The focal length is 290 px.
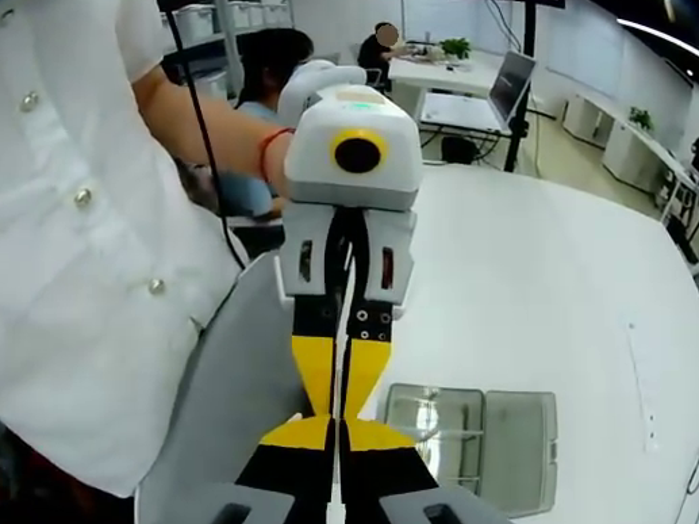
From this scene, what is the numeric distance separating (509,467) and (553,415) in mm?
94

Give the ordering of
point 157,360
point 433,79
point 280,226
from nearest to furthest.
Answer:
point 157,360 < point 280,226 < point 433,79

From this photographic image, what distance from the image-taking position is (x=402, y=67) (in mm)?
2066

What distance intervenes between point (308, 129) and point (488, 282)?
16.68 inches

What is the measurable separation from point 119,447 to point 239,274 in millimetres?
217

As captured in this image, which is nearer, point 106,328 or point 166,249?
point 106,328

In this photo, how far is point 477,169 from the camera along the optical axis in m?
0.71

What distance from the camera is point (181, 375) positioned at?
202 millimetres

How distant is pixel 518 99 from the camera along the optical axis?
1.943ft

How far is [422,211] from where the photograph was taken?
1.915 ft

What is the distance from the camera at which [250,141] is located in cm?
24.0

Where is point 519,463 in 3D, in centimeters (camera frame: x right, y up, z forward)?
(21.1, -23.3, 23.4)

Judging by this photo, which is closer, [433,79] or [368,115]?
[368,115]

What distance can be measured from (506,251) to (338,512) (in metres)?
0.52

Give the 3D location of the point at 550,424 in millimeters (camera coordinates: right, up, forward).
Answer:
(264, -198, 255)

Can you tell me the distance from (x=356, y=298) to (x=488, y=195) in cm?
60.8

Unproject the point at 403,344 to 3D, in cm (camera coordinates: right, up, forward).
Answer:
(7.7, -11.4, 38.4)

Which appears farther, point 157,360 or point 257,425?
point 257,425

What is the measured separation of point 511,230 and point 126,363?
25.57 inches

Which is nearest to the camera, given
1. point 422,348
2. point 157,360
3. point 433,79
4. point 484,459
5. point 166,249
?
point 157,360

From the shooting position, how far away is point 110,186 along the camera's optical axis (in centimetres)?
14.4

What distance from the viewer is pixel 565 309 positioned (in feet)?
1.31

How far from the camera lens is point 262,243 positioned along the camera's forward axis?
3.108 ft
